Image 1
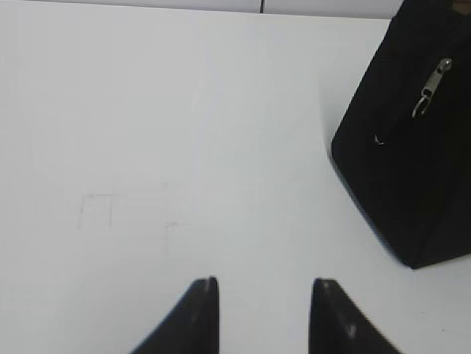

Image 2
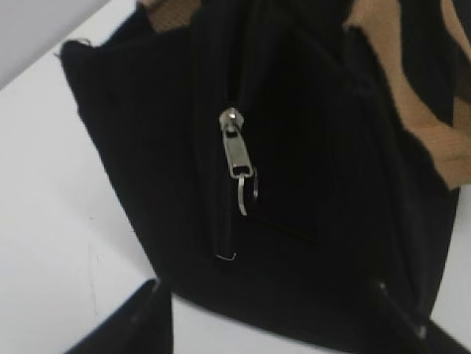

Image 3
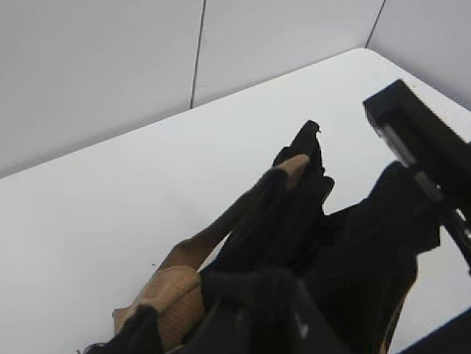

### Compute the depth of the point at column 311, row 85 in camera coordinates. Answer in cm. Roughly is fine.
approximately 74 cm

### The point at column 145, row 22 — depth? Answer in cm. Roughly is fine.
approximately 53 cm

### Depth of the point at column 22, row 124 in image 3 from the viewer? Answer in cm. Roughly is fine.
approximately 50 cm

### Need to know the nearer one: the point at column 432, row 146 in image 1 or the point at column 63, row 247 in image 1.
the point at column 432, row 146 in image 1

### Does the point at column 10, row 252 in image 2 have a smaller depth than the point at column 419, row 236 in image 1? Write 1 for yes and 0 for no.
1

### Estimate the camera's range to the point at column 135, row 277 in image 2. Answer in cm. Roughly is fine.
approximately 30 cm

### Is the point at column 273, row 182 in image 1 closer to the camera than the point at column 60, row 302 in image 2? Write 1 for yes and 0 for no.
0

